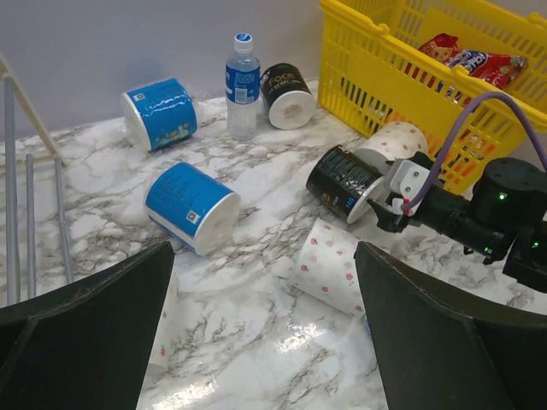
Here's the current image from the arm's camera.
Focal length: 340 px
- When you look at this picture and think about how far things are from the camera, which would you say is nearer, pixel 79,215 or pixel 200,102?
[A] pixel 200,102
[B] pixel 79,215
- B
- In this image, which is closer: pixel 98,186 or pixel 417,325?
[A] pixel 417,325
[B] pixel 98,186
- A
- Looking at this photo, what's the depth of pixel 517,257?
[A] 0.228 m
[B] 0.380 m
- B
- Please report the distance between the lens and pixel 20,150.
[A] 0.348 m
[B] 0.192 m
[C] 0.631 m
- C
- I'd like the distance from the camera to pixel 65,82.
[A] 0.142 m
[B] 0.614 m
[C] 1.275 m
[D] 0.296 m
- B
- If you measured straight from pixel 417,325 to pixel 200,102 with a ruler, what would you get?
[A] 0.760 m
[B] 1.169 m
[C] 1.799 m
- A
